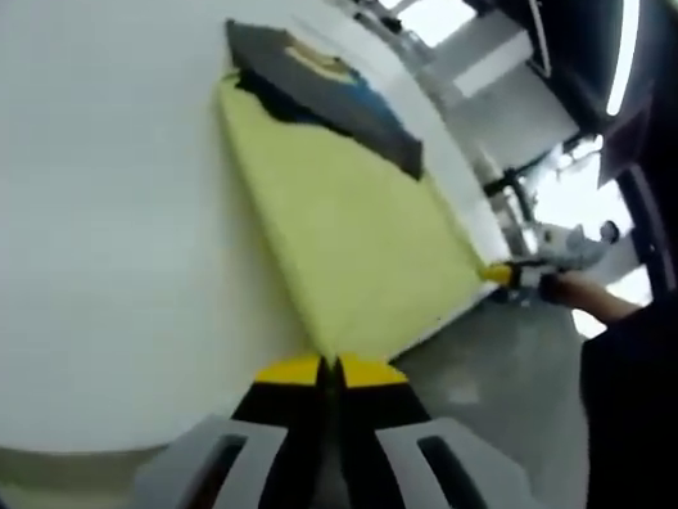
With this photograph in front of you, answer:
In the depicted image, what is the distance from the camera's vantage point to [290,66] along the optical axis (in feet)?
0.89

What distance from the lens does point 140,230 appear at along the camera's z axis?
0.11m

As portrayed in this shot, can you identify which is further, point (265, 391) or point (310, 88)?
point (310, 88)

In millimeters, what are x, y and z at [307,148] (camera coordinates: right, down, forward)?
(-28, -94, 229)

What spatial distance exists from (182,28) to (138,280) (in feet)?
0.89

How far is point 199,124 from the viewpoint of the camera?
159 mm

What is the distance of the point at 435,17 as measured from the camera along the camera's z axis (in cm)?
337.2

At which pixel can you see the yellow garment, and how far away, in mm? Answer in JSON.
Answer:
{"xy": [349, 242], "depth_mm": 211}

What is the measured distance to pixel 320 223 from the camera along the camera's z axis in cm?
19.8

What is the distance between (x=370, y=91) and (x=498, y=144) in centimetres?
481.0

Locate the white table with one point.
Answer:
[73, 197]

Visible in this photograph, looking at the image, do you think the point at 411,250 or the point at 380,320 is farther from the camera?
the point at 411,250

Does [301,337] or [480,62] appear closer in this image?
[301,337]

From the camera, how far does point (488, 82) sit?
3.48m

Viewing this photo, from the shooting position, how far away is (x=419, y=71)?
2.24m

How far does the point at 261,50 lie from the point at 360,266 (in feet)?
0.88

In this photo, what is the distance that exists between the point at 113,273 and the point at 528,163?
127.0cm

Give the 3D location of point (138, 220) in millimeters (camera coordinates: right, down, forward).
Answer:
(-102, -16, 111)

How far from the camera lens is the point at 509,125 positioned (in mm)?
3783
